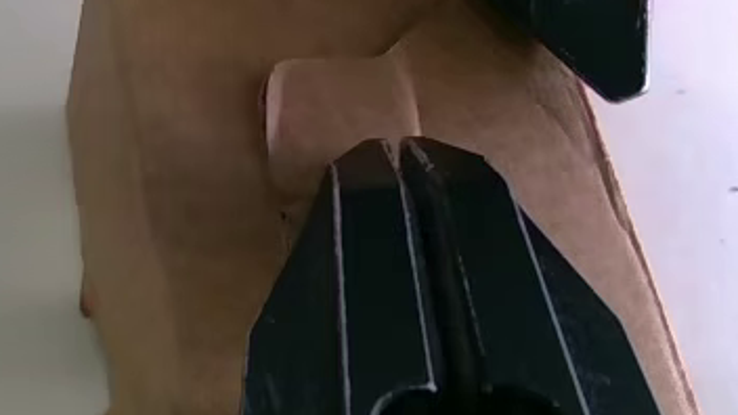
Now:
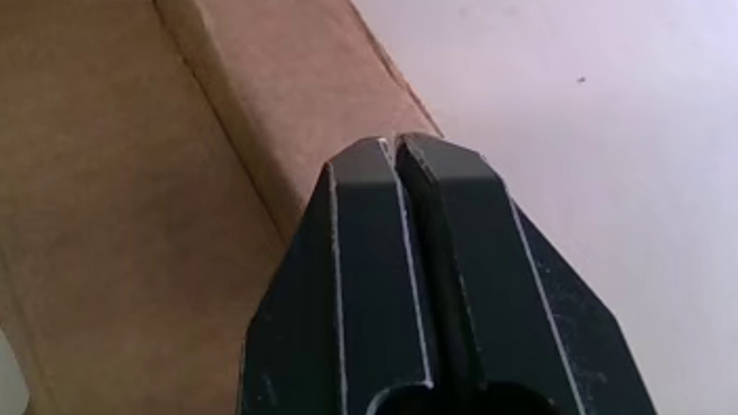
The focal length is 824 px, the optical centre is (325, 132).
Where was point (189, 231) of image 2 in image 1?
hidden
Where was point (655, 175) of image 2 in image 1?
out of view
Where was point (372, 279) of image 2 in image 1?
on the gripper
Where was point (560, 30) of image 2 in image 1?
[720, 127]
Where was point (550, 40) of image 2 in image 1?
[708, 136]
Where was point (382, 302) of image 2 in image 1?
on the gripper
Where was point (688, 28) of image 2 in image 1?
out of view
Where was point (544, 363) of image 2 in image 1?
on the gripper
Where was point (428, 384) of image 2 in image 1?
on the gripper
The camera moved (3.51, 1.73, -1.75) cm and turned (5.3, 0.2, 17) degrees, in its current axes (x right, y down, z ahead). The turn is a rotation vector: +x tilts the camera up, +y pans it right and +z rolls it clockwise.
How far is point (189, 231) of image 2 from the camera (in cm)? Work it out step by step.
Same point in image 1: hidden, so can't triangulate
Depth by eye: about 11.0 cm
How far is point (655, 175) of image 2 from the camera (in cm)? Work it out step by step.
Same point in image 1: out of view, so can't triangulate
Depth by eye: about 21.3 cm
